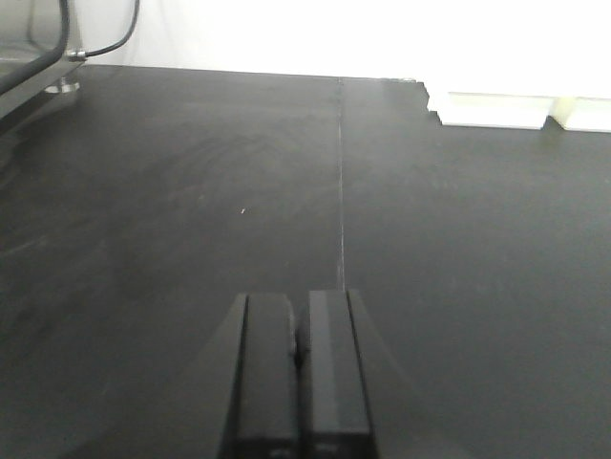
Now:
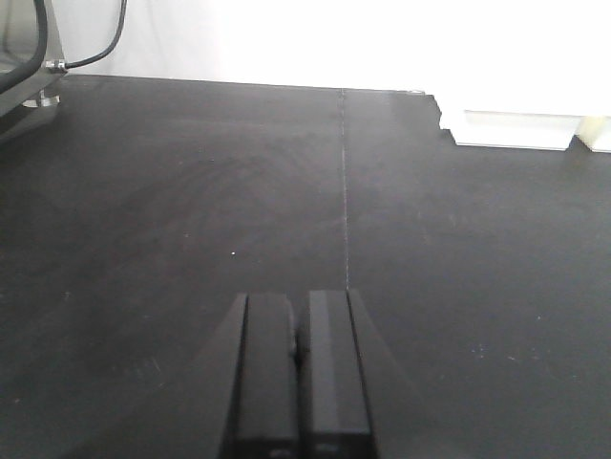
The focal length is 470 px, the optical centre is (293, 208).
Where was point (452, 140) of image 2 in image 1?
[439, 120]
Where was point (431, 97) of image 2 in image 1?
[422, 84]
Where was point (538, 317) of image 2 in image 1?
[504, 259]
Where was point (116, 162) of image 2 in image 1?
[135, 138]
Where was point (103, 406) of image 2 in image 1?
[140, 320]
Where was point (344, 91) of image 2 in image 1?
[341, 79]
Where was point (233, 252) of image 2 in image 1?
[243, 210]
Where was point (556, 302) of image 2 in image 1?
[520, 248]
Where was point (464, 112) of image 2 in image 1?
[448, 94]
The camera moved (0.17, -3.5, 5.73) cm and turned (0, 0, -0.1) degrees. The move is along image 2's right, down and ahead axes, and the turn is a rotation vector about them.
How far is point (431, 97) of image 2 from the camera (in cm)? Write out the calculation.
Match in image 1: (422, 84)
Lens distortion: small
With the camera's turn undone = (422, 84) rotated by (0, 0, 0.1) degrees = (422, 84)
Shift in y = 84 - 97 = -13 px
Pixels from centre = 84 - 208 = -124 px
Depth = (focal length · move down - pixels from centre · move ahead) / shift = (470 · (-3.5) - (-124) · 5.73) / (-13) = (-1645 - (-710.52)) / (-13) = -934.48 / (-13) = 71.9 cm
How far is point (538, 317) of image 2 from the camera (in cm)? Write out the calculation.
Match in image 1: (504, 259)
Lens distortion: small
With the camera's turn undone = (504, 259) rotated by (0, 0, 0.1) degrees = (504, 259)
Shift in y = 259 - 317 = -58 px
Pixels from centre = 259 - 208 = 51 px
Depth = (focal length · move down - pixels from centre · move ahead) / shift = (470 · (-3.5) - 51 · 5.73) / (-58) = (-1645 - 292.23) / (-58) = -1937.23 / (-58) = 33.4 cm
